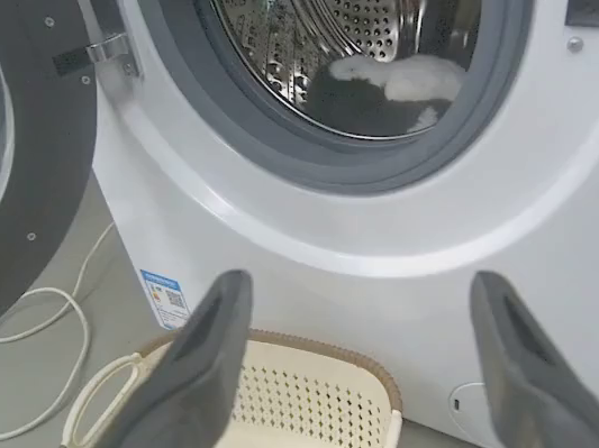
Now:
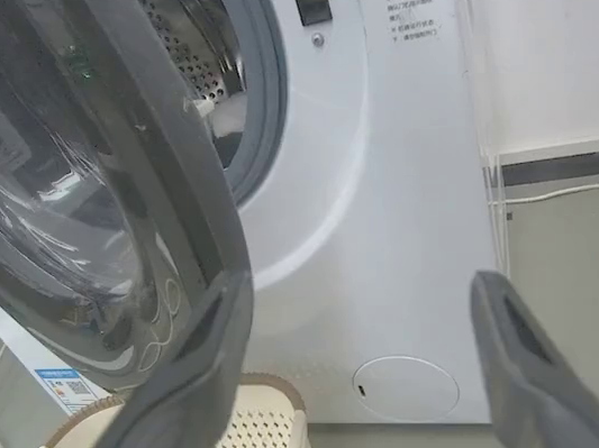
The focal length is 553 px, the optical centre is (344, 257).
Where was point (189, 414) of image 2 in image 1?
on the gripper
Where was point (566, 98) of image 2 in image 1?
out of view
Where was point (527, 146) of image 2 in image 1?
out of view
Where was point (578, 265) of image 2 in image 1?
out of view
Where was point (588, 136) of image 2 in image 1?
out of view
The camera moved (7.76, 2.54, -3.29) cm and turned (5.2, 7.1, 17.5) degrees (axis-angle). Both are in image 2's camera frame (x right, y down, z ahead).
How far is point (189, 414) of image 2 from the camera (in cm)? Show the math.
Same point in image 1: it moves with the camera, so can't triangulate
Depth by eye ≈ 8.1 cm
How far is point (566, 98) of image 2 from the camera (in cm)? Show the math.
Same point in image 1: out of view, so can't triangulate
Depth by eye ≈ 89.3 cm
